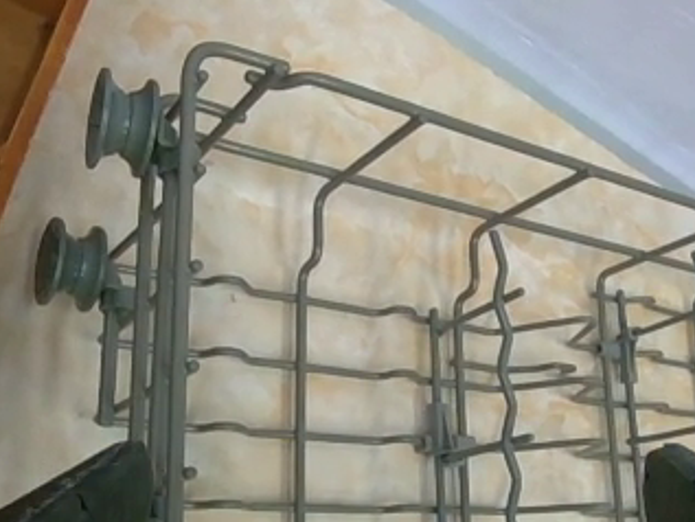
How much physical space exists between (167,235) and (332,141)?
0.538 ft

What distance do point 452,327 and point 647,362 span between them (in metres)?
0.14

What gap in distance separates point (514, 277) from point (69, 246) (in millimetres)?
236

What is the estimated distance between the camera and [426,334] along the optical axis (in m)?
0.40

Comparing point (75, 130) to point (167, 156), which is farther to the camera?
point (75, 130)

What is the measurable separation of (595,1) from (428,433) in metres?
0.26

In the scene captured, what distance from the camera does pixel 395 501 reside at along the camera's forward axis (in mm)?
363

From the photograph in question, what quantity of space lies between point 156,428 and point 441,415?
176 millimetres

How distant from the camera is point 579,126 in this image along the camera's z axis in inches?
20.31

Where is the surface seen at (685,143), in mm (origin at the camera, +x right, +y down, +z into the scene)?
(218, -75, 552)

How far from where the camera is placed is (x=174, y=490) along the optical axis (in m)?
0.22

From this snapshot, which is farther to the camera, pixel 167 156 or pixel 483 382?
pixel 483 382

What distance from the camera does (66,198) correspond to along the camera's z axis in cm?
33.2

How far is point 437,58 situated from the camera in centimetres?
46.2

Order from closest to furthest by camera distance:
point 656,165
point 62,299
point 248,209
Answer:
point 62,299 < point 248,209 < point 656,165

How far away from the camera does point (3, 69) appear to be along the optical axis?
33.2 centimetres

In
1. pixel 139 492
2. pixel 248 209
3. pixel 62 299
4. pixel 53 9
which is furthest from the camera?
pixel 248 209

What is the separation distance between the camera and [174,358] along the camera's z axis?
0.24 metres

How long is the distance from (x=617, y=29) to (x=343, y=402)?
27.6cm

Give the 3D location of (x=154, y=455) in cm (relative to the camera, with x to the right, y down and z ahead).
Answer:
(-5.2, 5.3, 23.1)

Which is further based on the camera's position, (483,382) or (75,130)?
(483,382)

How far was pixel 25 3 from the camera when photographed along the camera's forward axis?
340mm

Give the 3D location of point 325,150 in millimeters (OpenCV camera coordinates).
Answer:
(-10, -50, 404)
